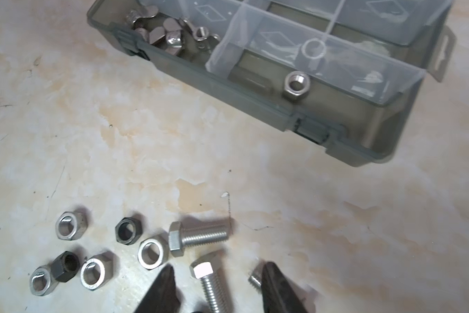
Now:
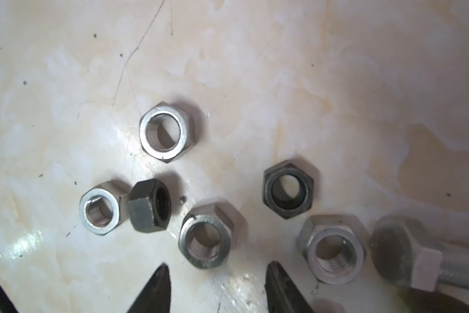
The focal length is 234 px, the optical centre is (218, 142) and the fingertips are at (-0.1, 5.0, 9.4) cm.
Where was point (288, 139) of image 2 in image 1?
[129, 207]
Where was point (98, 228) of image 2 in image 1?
[40, 291]
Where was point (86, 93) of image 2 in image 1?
[32, 221]
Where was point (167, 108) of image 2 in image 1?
[67, 213]
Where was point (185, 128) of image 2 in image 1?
[76, 219]
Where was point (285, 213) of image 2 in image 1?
[126, 242]
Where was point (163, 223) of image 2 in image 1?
[71, 272]
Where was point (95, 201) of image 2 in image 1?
[38, 277]
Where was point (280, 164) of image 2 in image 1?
[121, 220]
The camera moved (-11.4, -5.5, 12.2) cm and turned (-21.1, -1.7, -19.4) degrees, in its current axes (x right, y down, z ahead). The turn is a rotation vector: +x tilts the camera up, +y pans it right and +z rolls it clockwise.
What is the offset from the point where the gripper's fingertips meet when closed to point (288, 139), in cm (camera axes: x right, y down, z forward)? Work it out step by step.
In image 1: (129, 207)
Lens distortion: small
Corrected for the turn = (129, 207) rotated by (21.1, 1.7, 19.4) degrees = (136, 89)
Parallax in x = 136 - 288 = -152 px
Pixels from centre = 136 - 218 = -82 px
Depth = (focal length * move right - pixels from centre * move ahead) / parallax = (234 * (-11.4) - (-82) * 12.2) / (-152) = (-2667.6 - (-1000.4)) / (-152) = -1667.2 / (-152) = 11.0 cm
Right of the camera = (x - centre x) * depth / focal length = (288 - 218) * 11.0 / 234 = 3.3 cm
Down from the camera = (y - centre y) * depth / focal length = (139 - 142) * 11.0 / 234 = -0.1 cm
Offset = (right, down, depth) - fingertips = (3.3, -0.1, 11.0) - (-0.1, 5.0, 9.4) = (3.4, -5.1, 1.6) cm
Between the fingers? no
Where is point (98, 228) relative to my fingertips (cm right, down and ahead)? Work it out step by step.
In image 1: (40, 291)
Lens distortion: small, but non-square pixels can throw off triangulation
Depth ~ 11.5 cm
Right of the camera ~ -5.9 cm
Down from the camera ~ 3.9 cm
Offset = (right, down, depth) - fingertips = (-5.9, 3.9, 11.5) - (-0.1, 5.0, 9.4) = (-5.8, -1.1, 2.1) cm
Between the fingers? no
